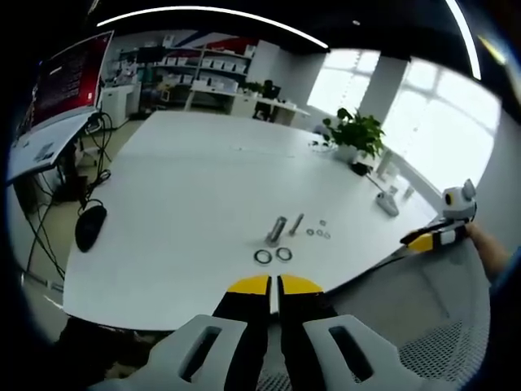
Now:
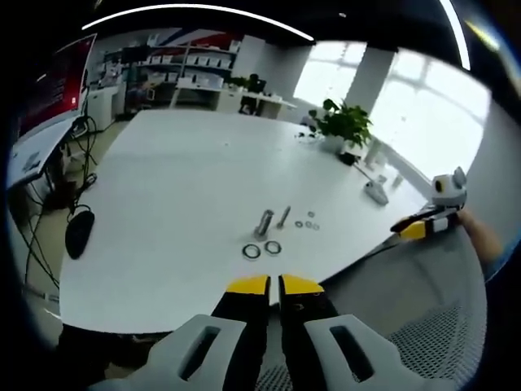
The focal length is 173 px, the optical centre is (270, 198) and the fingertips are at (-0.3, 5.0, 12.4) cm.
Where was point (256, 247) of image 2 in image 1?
[268, 253]
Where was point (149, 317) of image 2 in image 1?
[152, 313]
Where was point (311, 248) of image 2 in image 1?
[321, 256]
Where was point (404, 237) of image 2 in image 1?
[412, 249]
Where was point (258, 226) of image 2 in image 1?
[270, 232]
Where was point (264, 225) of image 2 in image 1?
[277, 231]
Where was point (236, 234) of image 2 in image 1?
[247, 239]
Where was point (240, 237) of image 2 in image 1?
[252, 242]
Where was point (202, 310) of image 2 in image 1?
[204, 312]
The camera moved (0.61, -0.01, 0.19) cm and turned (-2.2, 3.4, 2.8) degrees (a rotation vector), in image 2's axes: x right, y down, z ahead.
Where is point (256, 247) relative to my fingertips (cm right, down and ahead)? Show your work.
Same point in image 1: (268, 253)
Lens distortion: small
Without the rotation = (268, 253) rotated by (2.2, -3.4, -2.8) degrees = (260, 246)
Parallax in x = 260 - 256 = 4 px, too small to triangulate
Depth by eye ~ 32.8 cm
Right of the camera ~ -2.7 cm
Down from the camera ~ 9.5 cm
From the fingertips = (right, down, depth) - fingertips = (-2.7, 9.5, 32.8) - (-0.3, 5.0, 12.4) = (-2.4, 4.5, 20.4) cm
Between the fingers? no
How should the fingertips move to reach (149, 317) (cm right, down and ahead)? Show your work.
Same point in image 1: (152, 313)
Lens distortion: too large to triangulate
Depth by eye ~ 15.8 cm
Right of the camera ~ -17.6 cm
Down from the camera ~ 17.2 cm
From the fingertips = (right, down, depth) - fingertips = (-17.6, 17.2, 15.8) - (-0.3, 5.0, 12.4) = (-17.3, 12.2, 3.4) cm
Between the fingers? no
